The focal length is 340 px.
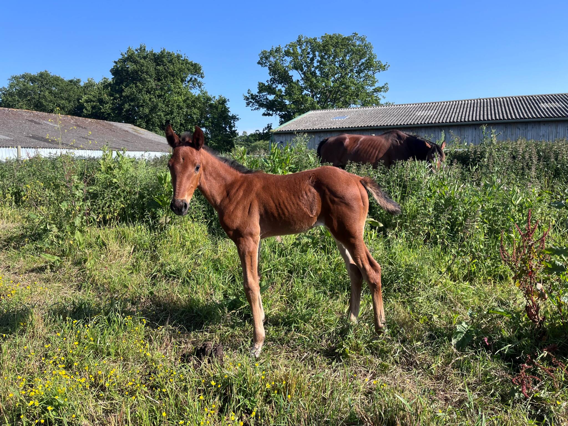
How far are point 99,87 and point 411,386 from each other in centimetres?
5828

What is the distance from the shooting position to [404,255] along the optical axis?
440 centimetres

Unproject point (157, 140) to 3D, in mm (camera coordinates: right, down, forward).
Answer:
(-14109, -8051, 37594)

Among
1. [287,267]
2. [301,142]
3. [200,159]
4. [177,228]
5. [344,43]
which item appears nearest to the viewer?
[200,159]

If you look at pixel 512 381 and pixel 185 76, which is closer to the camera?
pixel 512 381

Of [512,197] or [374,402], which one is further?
[512,197]

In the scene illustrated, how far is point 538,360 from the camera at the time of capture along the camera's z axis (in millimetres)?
2643

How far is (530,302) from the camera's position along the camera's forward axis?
3.74 meters

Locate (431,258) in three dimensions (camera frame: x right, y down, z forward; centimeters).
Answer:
(191, 58, 437)

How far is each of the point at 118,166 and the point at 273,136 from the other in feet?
66.9

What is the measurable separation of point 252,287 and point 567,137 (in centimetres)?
2273

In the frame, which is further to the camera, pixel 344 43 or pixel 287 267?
pixel 344 43

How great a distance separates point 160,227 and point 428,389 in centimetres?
466

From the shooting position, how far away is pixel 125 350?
311cm

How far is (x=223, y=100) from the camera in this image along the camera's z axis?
152ft

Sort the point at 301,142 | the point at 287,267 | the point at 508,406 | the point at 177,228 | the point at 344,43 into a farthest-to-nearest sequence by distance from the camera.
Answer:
the point at 344,43 → the point at 301,142 → the point at 177,228 → the point at 287,267 → the point at 508,406

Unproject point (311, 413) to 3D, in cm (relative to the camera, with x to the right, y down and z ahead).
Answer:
(19, 142, 240)

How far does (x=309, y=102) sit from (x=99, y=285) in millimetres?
40849

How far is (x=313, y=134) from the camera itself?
24625 millimetres

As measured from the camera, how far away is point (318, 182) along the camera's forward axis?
3.49 metres

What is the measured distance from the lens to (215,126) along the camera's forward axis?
44.9 metres

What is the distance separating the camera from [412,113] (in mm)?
24656

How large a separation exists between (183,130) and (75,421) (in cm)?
4603
